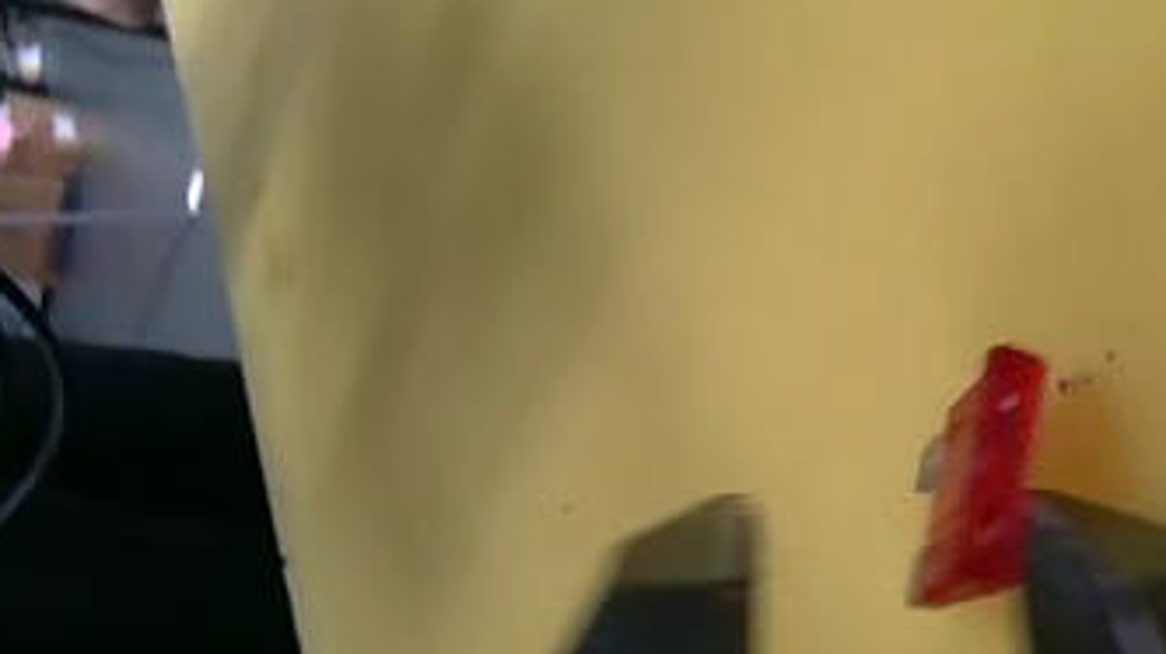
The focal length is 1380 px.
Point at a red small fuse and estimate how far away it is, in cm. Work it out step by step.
Position in the image: (978, 529)
Edge pixels: (963, 599), (1011, 348)
Apparent span = √((1011 - 963)² + (599 - 348)²) = 256 px
True span ≈ 1.9 cm
Depth = focal length × true span / apparent span = 1380 × 1.9 / 256 = 10.2 cm
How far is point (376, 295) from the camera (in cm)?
22.6
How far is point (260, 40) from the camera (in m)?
0.30
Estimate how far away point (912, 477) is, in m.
0.11
